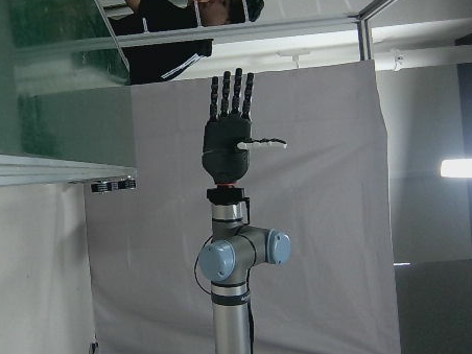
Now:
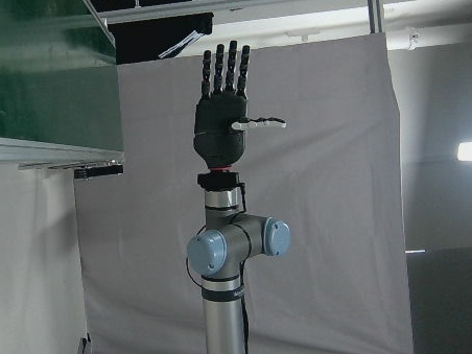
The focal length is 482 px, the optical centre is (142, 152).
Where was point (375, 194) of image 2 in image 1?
[365, 209]
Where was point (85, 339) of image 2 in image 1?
[94, 344]
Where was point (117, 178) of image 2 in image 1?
[129, 191]
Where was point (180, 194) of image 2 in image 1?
[185, 207]
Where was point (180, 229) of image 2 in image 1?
[184, 240]
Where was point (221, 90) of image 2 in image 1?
[228, 113]
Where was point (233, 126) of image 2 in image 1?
[238, 146]
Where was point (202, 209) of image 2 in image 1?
[209, 221]
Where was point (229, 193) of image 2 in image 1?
[234, 207]
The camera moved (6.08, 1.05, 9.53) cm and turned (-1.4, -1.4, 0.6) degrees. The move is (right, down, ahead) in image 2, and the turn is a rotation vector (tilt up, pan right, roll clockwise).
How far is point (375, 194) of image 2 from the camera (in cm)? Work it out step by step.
In image 1: (365, 209)
Lens distortion: small
Without the rotation = (365, 209) rotated by (1.4, 1.4, -0.6) degrees = (379, 195)
Parallax in x = 379 - 375 = 4 px, too small to triangulate
Depth by eye ≈ 134.5 cm
